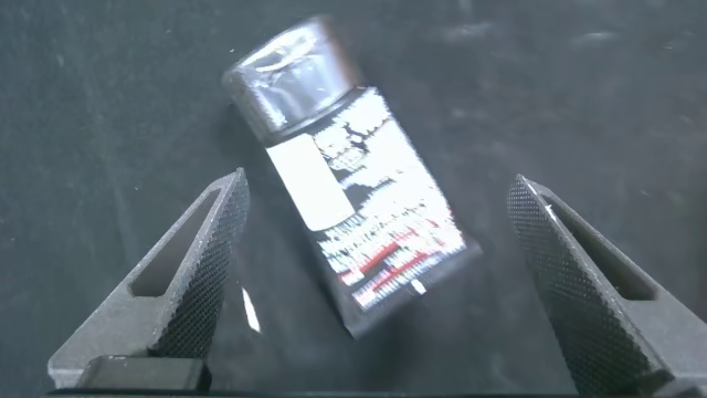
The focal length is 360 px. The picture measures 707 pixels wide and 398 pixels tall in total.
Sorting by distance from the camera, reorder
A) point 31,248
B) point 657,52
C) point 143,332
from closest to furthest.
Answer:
point 143,332 → point 31,248 → point 657,52

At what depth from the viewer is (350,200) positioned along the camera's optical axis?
0.452 ft

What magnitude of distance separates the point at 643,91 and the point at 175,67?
0.23 m

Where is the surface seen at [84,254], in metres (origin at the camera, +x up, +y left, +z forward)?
(-0.023, 0.120, 0.159)

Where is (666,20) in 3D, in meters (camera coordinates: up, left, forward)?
(0.091, -0.158, 0.178)

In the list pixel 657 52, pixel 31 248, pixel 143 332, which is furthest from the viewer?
pixel 657 52

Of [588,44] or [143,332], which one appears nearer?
[143,332]

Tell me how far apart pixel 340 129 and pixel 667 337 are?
101mm

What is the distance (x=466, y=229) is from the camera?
0.18 metres

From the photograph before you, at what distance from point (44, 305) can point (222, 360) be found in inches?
3.25

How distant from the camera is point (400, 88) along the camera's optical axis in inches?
6.59

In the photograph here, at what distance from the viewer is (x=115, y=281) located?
6.37 inches

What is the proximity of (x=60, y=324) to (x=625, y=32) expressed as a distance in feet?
0.99

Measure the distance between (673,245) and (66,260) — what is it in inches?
11.85

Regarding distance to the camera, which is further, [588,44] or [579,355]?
[588,44]

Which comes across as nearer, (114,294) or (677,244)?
(114,294)

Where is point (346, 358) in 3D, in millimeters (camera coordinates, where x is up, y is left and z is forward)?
(-77, 2, 177)

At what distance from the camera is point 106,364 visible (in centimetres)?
6.4

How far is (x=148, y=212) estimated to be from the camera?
0.16 m

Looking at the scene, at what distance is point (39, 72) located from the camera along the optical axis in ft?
0.49

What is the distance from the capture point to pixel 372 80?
0.543 ft

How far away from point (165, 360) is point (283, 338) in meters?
0.11

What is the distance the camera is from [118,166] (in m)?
0.16
